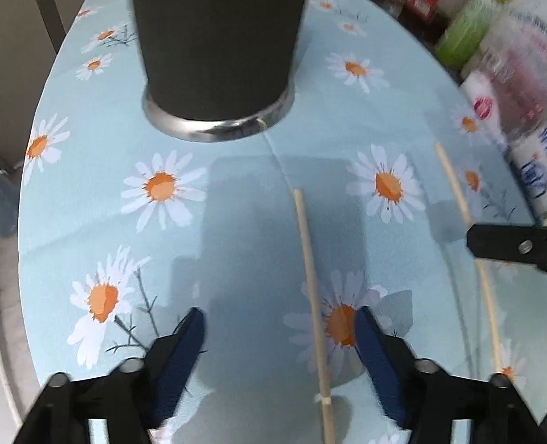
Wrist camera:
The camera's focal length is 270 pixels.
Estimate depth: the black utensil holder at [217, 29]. Approximately 10.8 centimeters.
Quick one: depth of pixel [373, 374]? About 8.2 centimeters.
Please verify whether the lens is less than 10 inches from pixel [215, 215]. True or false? True.
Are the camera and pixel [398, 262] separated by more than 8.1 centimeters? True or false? True.
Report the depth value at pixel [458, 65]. Somewhere near 27.1 centimeters.
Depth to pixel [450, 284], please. About 15.7 centimeters from the camera.
